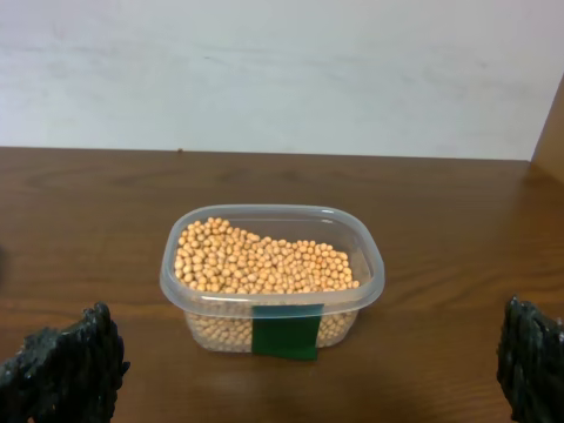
The estimated depth of the beans near (262,261) from the camera is 300 millimetres.
Measured sideways from the fingers, the position of the beans near (262,261) is 32 millimetres left.
